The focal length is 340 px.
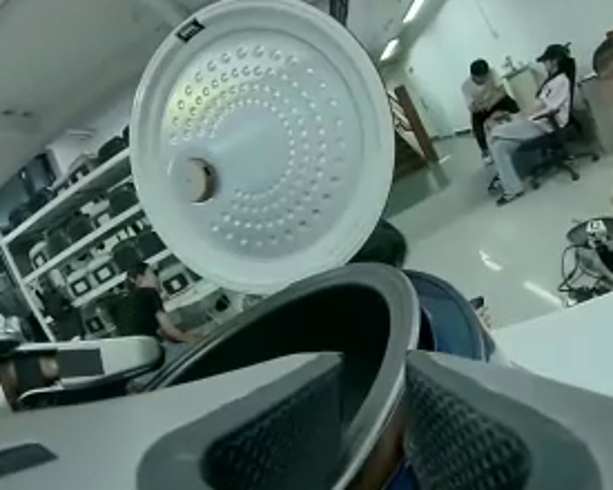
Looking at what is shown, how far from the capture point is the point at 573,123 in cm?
215.2

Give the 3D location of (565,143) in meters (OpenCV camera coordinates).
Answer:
(2.190, -0.813, 2.241)

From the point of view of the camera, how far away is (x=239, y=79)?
0.279 meters

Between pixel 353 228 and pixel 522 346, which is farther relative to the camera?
pixel 522 346

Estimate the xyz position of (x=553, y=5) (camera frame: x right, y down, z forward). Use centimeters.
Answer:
(223.0, -218.4, 206.3)

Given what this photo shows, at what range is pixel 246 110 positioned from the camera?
28.7cm

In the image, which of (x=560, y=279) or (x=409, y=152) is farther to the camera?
(x=409, y=152)

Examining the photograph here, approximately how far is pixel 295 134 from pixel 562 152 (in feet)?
10.006

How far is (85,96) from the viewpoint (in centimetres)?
299.9

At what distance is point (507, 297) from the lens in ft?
5.326

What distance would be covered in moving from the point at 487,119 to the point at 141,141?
3.446 m

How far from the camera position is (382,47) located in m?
4.386

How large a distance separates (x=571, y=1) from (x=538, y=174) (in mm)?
1652

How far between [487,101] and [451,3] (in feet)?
6.065

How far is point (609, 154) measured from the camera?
2013 mm

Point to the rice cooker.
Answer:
(442, 306)

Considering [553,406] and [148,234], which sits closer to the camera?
[553,406]

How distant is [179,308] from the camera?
294.5cm
